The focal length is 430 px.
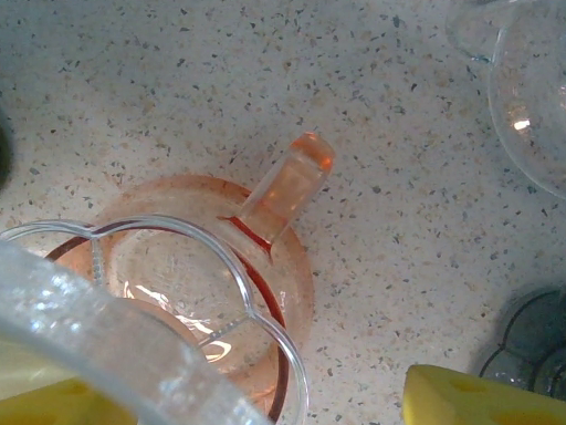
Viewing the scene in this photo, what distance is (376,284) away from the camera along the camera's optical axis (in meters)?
0.200

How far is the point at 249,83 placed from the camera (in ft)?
0.635

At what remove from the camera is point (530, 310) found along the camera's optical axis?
190mm

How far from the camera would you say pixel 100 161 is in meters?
0.192

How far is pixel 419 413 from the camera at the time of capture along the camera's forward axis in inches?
3.35

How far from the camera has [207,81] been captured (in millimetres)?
193

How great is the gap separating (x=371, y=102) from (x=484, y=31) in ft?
0.192

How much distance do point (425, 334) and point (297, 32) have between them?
5.86 inches

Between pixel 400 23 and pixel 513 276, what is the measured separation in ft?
0.412

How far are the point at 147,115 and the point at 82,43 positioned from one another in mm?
43

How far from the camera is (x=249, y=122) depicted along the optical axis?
0.194m

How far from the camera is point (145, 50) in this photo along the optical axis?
0.191m

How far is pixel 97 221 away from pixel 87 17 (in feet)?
0.297

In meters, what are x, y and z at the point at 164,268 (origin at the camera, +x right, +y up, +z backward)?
(-0.054, -0.026, -0.195)

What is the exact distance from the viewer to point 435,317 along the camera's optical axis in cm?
20.2

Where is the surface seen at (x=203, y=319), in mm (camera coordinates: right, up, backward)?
(-36, -49, -196)

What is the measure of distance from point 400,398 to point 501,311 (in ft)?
0.204

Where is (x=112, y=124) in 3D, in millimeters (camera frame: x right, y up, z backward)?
(-76, 39, -191)
